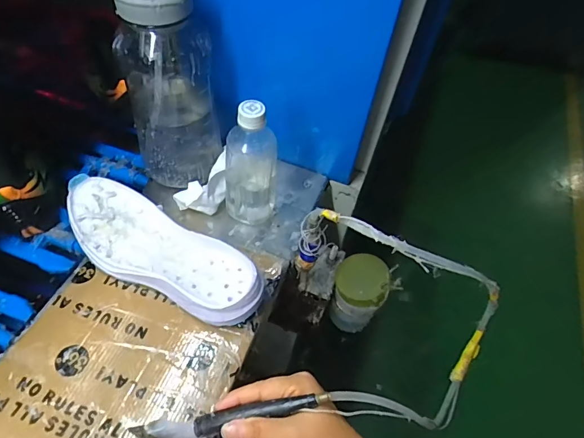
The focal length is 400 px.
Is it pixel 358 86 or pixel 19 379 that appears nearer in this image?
pixel 19 379

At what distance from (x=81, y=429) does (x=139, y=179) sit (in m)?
0.372

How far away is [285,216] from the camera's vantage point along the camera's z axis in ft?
1.879

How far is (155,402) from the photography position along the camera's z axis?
1.329 feet

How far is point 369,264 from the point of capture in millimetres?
563

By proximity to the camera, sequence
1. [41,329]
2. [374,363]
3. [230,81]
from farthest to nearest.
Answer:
[374,363], [230,81], [41,329]

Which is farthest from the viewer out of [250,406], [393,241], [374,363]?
[374,363]

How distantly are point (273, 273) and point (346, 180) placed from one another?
211mm

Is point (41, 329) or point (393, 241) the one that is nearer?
point (393, 241)

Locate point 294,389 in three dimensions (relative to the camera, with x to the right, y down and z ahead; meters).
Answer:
(0.002, 0.140, 0.328)

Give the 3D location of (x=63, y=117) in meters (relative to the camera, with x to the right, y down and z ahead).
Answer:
(-0.467, -0.207, 0.801)

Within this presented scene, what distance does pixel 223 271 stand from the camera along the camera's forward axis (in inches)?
18.86

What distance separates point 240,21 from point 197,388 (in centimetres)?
43.5

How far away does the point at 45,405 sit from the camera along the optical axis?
0.393 meters

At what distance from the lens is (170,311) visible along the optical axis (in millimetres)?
470

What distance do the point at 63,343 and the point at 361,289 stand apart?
0.368 metres

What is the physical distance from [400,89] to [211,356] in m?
0.485

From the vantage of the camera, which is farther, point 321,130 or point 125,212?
point 321,130

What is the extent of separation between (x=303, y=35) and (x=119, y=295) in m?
0.388

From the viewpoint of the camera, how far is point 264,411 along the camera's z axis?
1.042 feet

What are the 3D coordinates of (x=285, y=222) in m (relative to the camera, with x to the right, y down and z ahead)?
(-0.009, 0.005, 0.564)

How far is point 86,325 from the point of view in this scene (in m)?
0.445

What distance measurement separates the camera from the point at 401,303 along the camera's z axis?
1.397 metres
